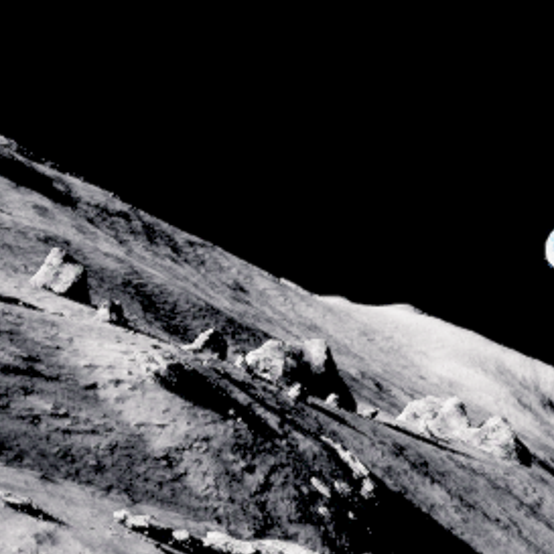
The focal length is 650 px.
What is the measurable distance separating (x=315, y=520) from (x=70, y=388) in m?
10.5

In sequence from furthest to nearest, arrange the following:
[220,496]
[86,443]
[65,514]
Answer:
1. [220,496]
2. [86,443]
3. [65,514]

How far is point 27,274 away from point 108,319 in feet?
73.3

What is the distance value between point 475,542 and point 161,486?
2718cm

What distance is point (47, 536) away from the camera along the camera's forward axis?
758 centimetres

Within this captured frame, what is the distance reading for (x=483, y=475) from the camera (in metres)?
69.2

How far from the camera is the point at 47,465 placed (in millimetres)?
14093

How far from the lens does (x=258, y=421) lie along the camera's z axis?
32.2 metres

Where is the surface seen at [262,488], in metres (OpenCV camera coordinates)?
(-0.63, 8.06, 23.98)

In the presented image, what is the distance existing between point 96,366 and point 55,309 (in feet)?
80.4

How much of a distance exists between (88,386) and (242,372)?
30.2 metres

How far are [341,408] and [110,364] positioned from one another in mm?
43623

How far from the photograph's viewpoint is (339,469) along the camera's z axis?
106 feet

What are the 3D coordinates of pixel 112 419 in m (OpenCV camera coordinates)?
(-5.80, 5.04, 21.76)

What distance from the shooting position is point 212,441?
2524cm

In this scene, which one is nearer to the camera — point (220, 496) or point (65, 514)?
point (65, 514)

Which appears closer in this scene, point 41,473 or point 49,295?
point 41,473

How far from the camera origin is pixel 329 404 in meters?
66.9

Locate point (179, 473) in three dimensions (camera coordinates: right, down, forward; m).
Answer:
(-3.26, 6.53, 20.53)

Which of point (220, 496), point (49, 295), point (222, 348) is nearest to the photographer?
point (220, 496)

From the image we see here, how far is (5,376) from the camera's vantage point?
19.5 metres

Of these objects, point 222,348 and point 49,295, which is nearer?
point 49,295

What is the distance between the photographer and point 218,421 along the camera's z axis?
2822cm
